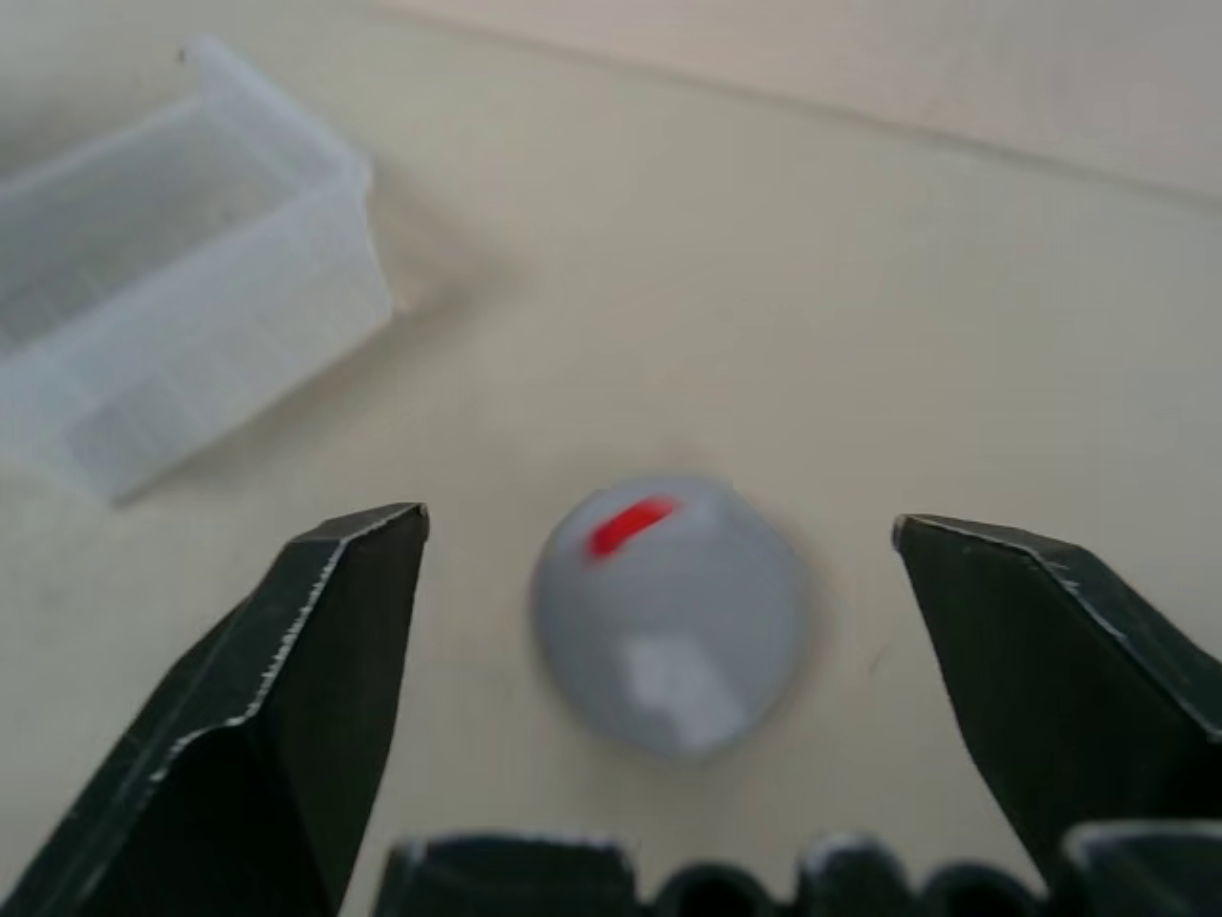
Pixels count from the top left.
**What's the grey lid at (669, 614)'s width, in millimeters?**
62 mm.

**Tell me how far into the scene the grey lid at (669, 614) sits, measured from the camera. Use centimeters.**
16.1 cm.

